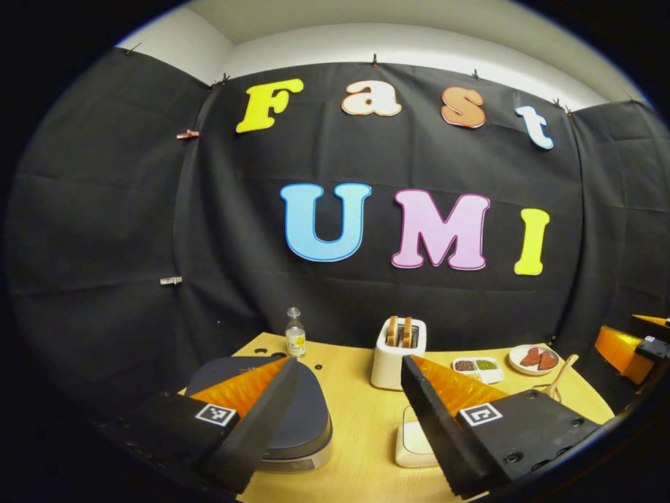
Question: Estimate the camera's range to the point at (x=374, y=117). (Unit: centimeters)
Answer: The depth is 77.6 centimeters.

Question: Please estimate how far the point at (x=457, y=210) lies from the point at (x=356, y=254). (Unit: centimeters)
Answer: Looks like 40.7 centimeters.

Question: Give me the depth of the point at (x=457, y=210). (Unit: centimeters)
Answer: Estimated at 73.5 centimeters.

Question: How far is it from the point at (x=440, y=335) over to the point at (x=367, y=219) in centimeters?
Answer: Looks like 55.6 centimeters.

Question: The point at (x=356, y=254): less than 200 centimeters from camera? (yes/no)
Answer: Yes

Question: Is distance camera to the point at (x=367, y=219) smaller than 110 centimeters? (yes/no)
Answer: Yes

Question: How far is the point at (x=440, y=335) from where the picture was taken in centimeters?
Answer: Its depth is about 75.3 centimeters.

